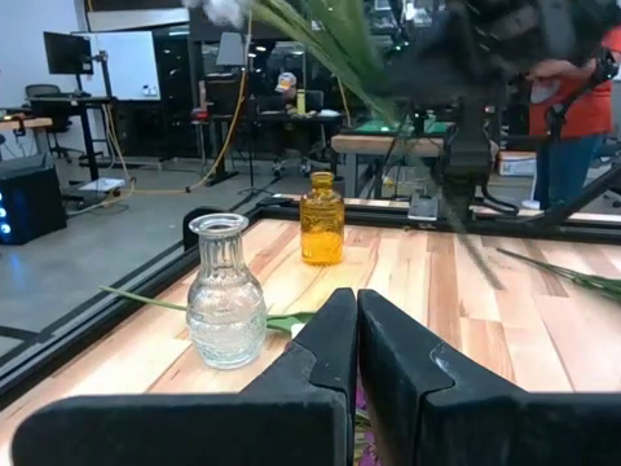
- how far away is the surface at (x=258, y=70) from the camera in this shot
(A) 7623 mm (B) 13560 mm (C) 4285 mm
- (C) 4285 mm
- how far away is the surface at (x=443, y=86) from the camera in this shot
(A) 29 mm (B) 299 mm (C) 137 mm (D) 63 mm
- (B) 299 mm
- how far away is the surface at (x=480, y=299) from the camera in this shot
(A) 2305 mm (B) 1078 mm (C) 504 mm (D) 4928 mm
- (C) 504 mm
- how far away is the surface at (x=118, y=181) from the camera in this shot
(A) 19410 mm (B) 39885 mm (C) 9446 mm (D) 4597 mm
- (D) 4597 mm
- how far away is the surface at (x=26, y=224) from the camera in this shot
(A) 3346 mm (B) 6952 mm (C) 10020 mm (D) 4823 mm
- (A) 3346 mm
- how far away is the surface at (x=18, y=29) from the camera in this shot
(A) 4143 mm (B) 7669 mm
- (A) 4143 mm
